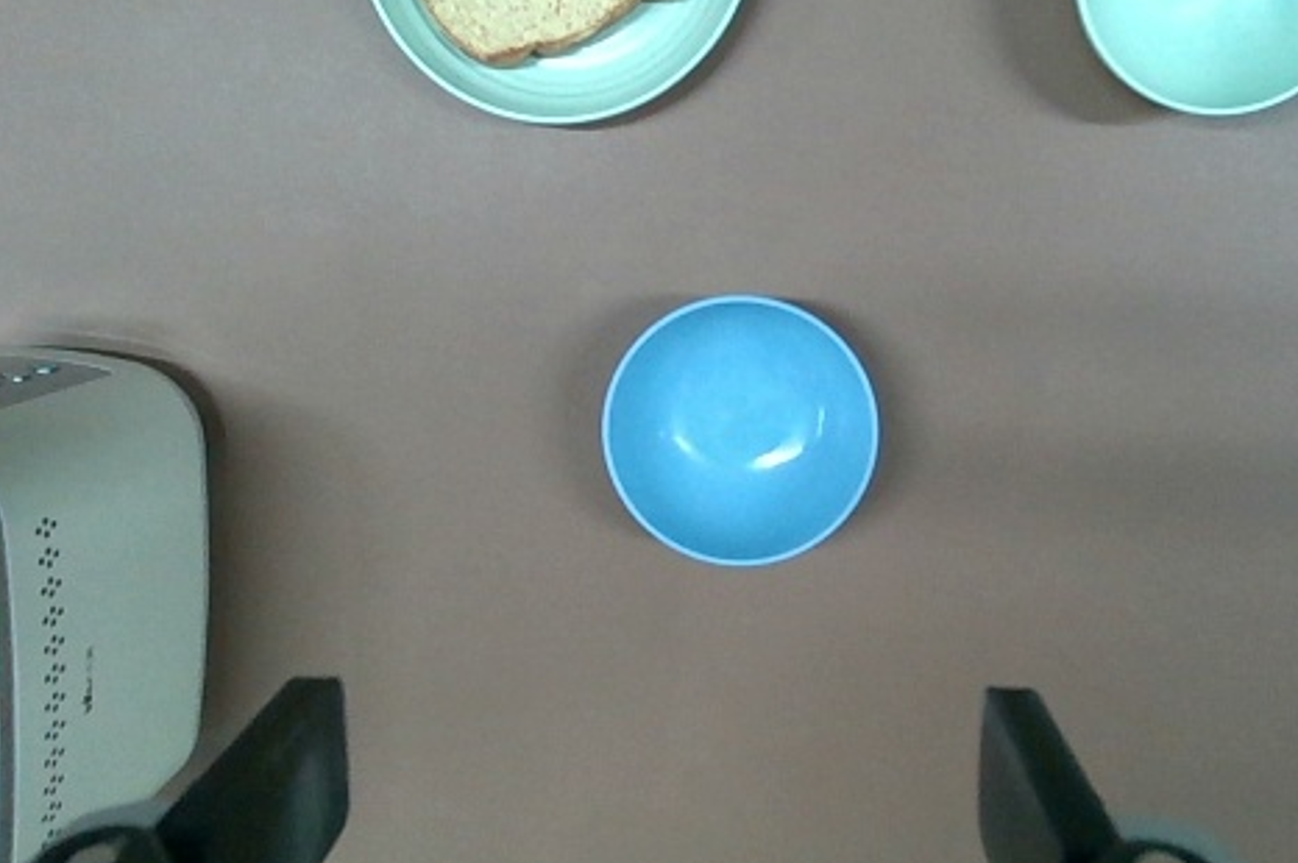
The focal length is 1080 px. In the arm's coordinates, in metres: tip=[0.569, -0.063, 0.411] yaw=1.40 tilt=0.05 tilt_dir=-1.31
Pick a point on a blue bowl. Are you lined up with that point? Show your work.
Blue bowl: pixel (739, 421)
Spot straight below the gripper: (751, 369)
Gap right in the image ≈ -0.007 m
Gap up in the image ≈ -0.028 m
Image right, in the arm's axes = (cos(yaw), sin(yaw)) = (cos(1.40), sin(1.40)) = (0.170, 0.985)
Image up, in the arm's axes = (-sin(yaw), cos(yaw)) = (-0.985, 0.170)
Move = gap right * image right + gap up * image up = -0.007 * (0.170, 0.985) + (-0.028) * (-0.985, 0.170) = (0.026, -0.012) m
Target = tip + move = (0.569, -0.063) + (0.026, -0.012) = (0.595, -0.075) m
Distance to move = sqrt(0.026^2 + (-0.012)^2) = 0.029 m
Lined up (within 0.02 m)? 0.029 >= 0.02, so no
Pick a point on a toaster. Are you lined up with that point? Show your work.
Toaster: pixel (20, 535)
Spot straight below the gripper: (751, 369)
Gap right in the image ≈ -0.298 m
Gap up in the image ≈ -0.044 m
Image right, in the arm's axes = (cos(yaw), sin(yaw)) = (cos(1.40), sin(1.40)) = (0.170, 0.985)
Image up, in the arm's axes = (-sin(yaw), cos(yaw)) = (-0.985, 0.170)
Move = gap right * image right + gap up * image up = -0.298 * (0.170, 0.985) + (-0.044) * (-0.985, 0.170) = (-0.007, -0.301) m
Target = tip + move = (0.569, -0.063) + (-0.007, -0.301) = (0.562, -0.364) m
Distance to move = sqrt((-0.007)^2 + (-0.301)^2) = 0.301 m
Lined up (within 0.02 m)? 0.301 >= 0.02, so no
